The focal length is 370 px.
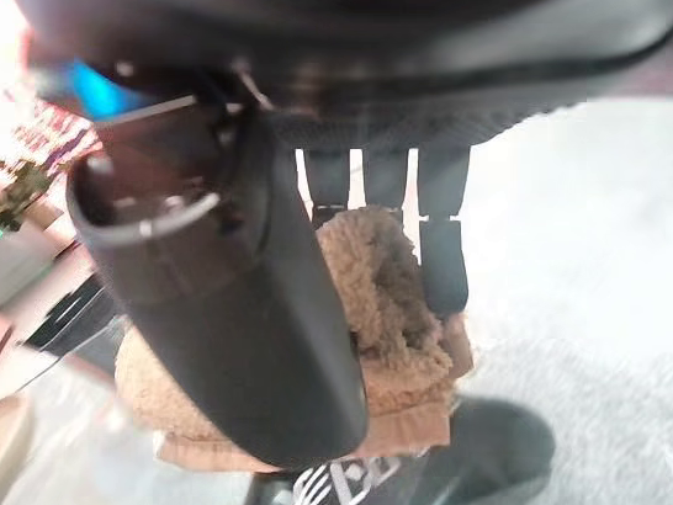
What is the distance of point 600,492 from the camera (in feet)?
1.194

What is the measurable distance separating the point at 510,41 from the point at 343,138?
0.036 meters

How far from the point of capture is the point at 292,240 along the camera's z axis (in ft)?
0.224

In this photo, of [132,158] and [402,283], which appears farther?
[402,283]

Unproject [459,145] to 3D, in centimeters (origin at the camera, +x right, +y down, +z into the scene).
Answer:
(3.0, -2.7, 9.2)

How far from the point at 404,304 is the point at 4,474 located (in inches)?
16.14

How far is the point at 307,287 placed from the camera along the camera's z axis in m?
0.073

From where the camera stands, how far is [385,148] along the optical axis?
0.282 ft

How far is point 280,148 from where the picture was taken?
2.67 inches

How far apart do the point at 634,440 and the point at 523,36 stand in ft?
1.625

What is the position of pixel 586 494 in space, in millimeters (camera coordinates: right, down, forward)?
(254, 246, 370)

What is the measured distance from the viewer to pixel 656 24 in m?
0.047

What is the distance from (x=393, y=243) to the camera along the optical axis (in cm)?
11.7

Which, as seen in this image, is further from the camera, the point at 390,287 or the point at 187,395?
the point at 390,287

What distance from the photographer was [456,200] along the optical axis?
0.111 metres

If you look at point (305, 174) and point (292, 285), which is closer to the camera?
point (292, 285)

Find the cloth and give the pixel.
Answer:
[390,303]

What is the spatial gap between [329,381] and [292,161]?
0.158 feet
